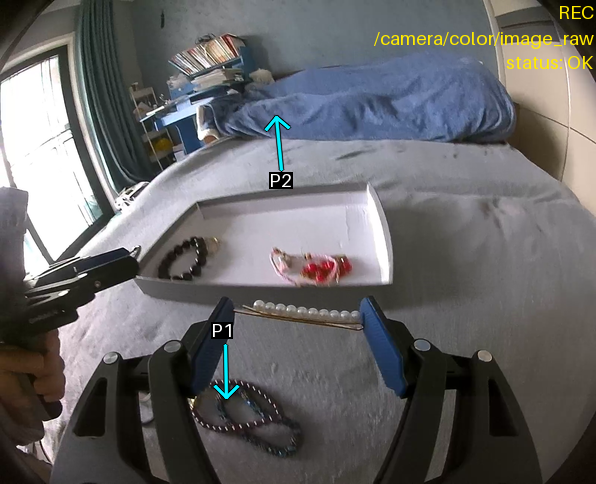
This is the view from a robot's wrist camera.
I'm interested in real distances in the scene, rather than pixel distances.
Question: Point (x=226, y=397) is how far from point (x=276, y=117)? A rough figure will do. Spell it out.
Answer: Ninety-seven centimetres

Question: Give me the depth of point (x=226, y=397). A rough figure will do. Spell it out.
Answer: Fourteen centimetres

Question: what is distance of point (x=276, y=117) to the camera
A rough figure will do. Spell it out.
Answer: Eighty-six centimetres

